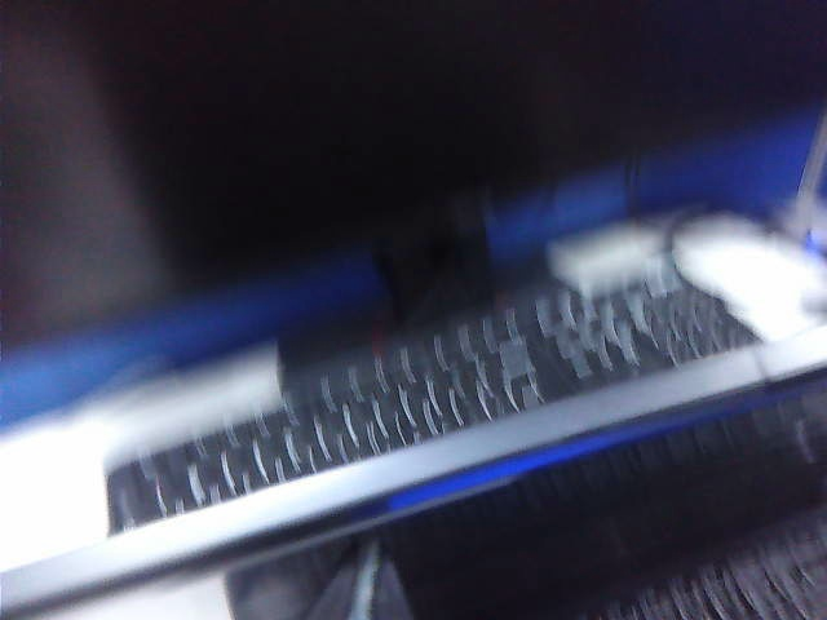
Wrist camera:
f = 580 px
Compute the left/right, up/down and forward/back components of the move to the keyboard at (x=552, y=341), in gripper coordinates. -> right: 9.7cm, then down: 14.1cm, then forward: 29.1cm
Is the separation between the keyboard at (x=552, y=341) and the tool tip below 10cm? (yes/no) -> no
